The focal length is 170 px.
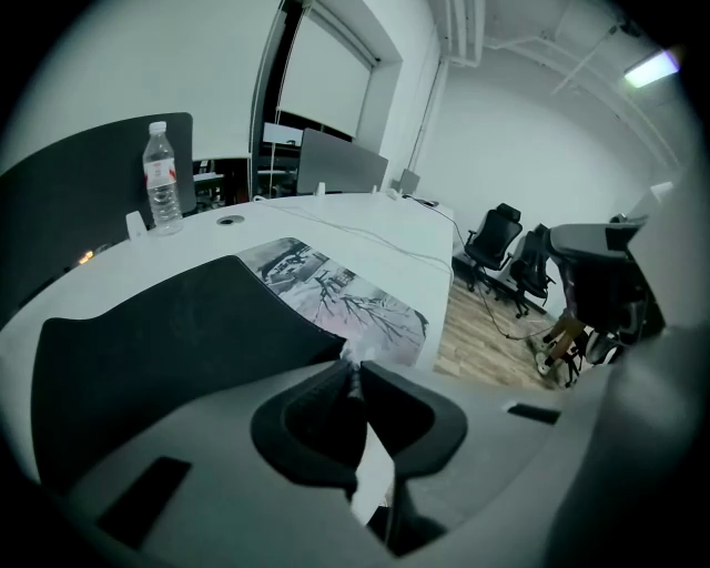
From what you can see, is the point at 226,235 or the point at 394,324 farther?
the point at 226,235

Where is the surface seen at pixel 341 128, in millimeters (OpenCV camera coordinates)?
(-78, -1009, 863)

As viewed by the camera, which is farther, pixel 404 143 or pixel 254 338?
pixel 404 143

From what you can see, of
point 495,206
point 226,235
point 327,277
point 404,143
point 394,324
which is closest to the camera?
point 394,324

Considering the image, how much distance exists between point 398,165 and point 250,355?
196.7 centimetres

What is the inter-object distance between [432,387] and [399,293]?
20.1 centimetres

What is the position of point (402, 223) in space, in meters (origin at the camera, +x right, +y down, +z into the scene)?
(0.184, -0.221, 0.596)

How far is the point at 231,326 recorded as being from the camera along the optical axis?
5.83 inches

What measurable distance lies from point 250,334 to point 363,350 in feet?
0.384

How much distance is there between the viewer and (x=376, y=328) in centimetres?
19.5

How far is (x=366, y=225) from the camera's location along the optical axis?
1.568 feet

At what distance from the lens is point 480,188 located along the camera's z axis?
181.5 cm

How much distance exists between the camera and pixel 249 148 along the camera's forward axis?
1.560 ft

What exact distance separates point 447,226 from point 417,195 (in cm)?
180.8

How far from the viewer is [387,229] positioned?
49.6cm

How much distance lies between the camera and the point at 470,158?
1683 mm

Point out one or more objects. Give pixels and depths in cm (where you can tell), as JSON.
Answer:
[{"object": "floor", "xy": [476, 332], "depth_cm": 136.4}, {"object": "bench", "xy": [422, 239], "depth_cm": 50.5}, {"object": "clear plastic bottle", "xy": [162, 178]}, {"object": "mat", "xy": [333, 303], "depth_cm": 21.1}]

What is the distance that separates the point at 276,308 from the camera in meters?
0.174
